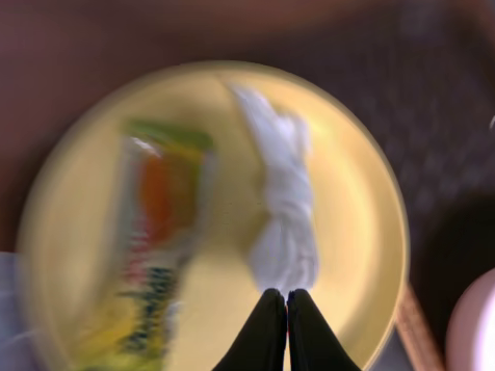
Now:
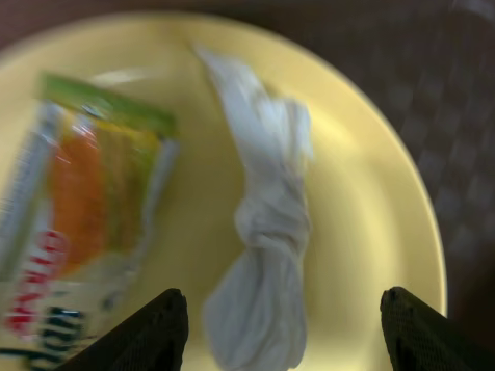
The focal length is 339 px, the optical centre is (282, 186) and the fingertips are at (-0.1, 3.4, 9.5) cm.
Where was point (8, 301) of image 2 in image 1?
[121, 265]
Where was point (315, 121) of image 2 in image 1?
[312, 128]
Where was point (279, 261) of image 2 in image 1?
[292, 222]
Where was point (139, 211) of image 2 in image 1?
[196, 200]
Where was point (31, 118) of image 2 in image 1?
[121, 149]
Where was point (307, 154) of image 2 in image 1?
[308, 151]
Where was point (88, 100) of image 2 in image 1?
[156, 133]
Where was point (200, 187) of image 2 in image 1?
[233, 181]
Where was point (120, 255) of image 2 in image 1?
[187, 230]
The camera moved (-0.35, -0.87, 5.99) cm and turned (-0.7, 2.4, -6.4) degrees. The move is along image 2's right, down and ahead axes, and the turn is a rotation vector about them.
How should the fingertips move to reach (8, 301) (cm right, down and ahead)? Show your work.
Match in image 1: (121, 265)
Lens distortion: small
With the camera's turn undone = (121, 265) rotated by (0.7, -2.4, 6.4) degrees = (96, 243)
Parallax in x = 96 - 8 = 88 px
Pixels from centre = 96 - 282 = -186 px
Depth = (focal length * move right - pixels from centre * move ahead) / parallax = (339 * (-0.35) - (-186) * 5.99) / 88 = (-118.65 - (-1114.14)) / 88 = 995.49 / 88 = 11.3 cm
Right of the camera: about -9.3 cm
Down from the camera: about 3.9 cm
Offset = (right, down, depth) - fingertips = (-9.3, 3.9, 11.3) - (-0.1, 3.4, 9.5) = (-9.2, 0.5, 1.8) cm
Between the fingers? no
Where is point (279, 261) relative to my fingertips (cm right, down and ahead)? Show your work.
Match in image 1: (292, 222)
Lens distortion: small
With the camera's turn undone = (292, 222) rotated by (0.7, -2.4, 6.4) degrees = (274, 218)
Parallax in y = 218 - 261 = -43 px
Pixels from centre = 218 - 186 = 32 px
Depth = (focal length * move down - pixels from centre * move ahead) / parallax = (339 * (-0.87) - 32 * 5.99) / (-43) = (-294.93 - 191.68) / (-43) = -486.61 / (-43) = 11.3 cm
Right of the camera = (x - centre x) * depth / focal length = (279 - 282) * 11.3 / 339 = -0.1 cm
Down from the camera = (y - centre y) * depth / focal length = (261 - 186) * 11.3 / 339 = 2.5 cm
Offset = (right, down, depth) - fingertips = (-0.1, 2.5, 11.3) - (-0.1, 3.4, 9.5) = (0.0, -0.9, 1.8) cm
Between the fingers? no
